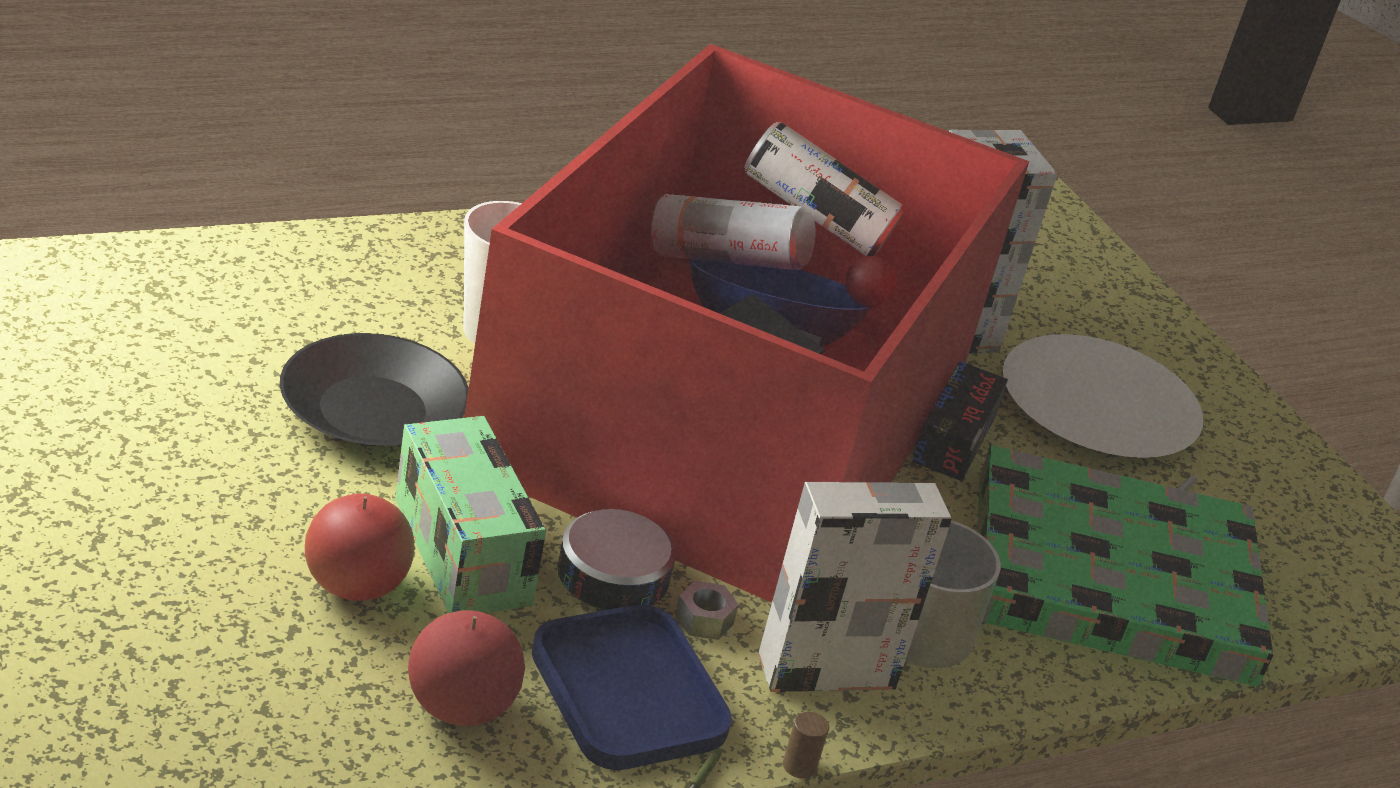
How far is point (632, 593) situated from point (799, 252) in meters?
0.355

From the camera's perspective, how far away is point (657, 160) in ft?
5.751

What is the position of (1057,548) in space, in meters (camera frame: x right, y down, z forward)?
(0.281, 0.121, 1.603)

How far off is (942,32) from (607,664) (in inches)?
113.29

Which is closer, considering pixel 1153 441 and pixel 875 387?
pixel 875 387

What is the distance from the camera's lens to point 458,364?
1.715 m

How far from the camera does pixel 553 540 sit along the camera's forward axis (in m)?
1.553

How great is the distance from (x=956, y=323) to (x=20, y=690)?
31.07 inches

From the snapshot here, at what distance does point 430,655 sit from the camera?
4.406ft

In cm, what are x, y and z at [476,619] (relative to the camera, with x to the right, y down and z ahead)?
(-14.9, 15.1, 136.2)

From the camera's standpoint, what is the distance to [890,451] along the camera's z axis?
162.1cm

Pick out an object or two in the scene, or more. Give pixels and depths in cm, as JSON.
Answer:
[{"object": "box", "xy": [1125, 566], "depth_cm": 160.0}, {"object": "plate", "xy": [1103, 395], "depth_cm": 185.2}]

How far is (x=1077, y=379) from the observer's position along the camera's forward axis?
6.120ft

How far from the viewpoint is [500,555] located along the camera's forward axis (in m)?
1.443

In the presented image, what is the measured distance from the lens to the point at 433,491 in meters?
1.468

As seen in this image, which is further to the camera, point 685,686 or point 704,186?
point 704,186

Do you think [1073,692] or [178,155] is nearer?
[1073,692]

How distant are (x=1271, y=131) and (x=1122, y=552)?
2.617m
